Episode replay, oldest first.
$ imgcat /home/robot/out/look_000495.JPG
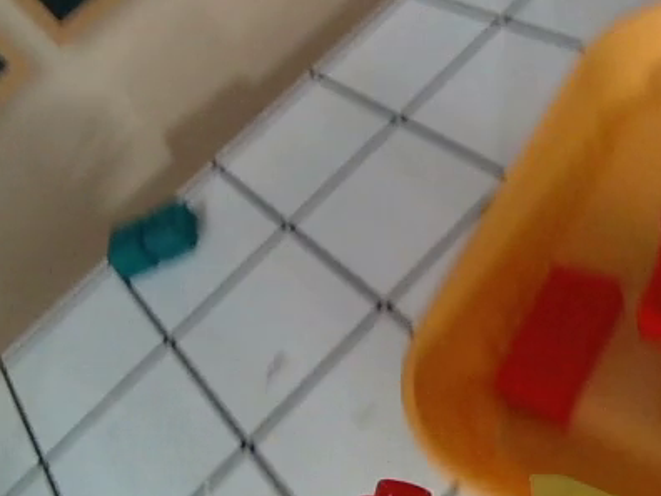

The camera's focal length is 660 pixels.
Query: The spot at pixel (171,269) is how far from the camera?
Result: 0.446 m.
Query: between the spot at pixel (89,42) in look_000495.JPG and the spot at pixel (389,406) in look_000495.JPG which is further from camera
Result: The spot at pixel (89,42) in look_000495.JPG.
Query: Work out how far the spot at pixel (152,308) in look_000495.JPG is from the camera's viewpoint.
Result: 0.432 m.
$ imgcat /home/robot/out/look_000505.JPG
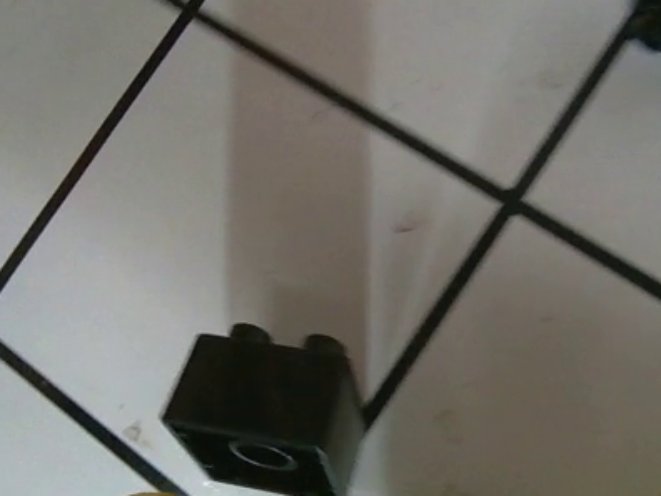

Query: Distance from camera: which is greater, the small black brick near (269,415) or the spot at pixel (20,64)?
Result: The spot at pixel (20,64).
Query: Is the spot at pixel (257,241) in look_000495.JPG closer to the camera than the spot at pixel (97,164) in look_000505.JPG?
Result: No.
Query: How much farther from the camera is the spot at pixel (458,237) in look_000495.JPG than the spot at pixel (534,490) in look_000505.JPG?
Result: 0.218 m.
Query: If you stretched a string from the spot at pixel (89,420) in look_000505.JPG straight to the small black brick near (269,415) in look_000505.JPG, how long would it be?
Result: 0.068 m.
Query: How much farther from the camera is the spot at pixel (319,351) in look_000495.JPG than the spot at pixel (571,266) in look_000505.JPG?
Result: 0.209 m.
